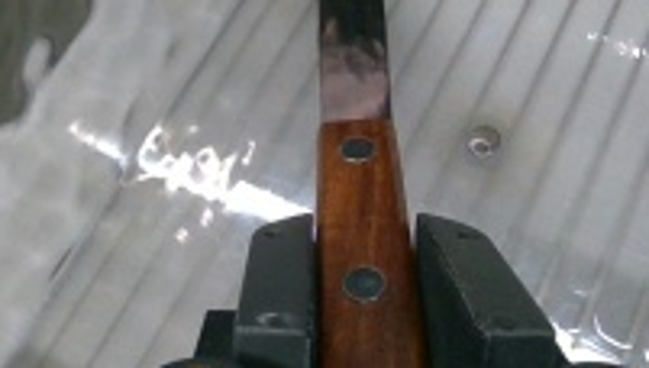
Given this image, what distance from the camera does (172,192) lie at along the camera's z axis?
0.556ft

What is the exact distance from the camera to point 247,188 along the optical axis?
16.9 centimetres

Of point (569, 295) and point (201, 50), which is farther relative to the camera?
point (201, 50)

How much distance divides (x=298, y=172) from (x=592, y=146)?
7.0 cm

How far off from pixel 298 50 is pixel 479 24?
0.154 feet

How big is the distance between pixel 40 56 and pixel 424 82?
0.101 metres

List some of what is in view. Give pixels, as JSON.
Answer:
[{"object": "knife", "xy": [353, 27]}]

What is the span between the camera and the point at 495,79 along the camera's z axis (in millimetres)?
178

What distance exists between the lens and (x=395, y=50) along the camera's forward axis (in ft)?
0.600

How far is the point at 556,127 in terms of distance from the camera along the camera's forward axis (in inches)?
6.78

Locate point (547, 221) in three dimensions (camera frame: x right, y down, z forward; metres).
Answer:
(0.051, 0.009, 0.163)

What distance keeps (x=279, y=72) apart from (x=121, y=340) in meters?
0.077

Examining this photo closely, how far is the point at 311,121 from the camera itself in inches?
6.90

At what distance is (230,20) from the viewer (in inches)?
7.40

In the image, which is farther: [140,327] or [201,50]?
[201,50]

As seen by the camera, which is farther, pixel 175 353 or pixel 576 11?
pixel 576 11

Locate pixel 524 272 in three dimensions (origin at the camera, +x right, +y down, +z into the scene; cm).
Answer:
(4.4, 2.0, 15.8)

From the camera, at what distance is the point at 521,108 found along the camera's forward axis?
17.5 centimetres
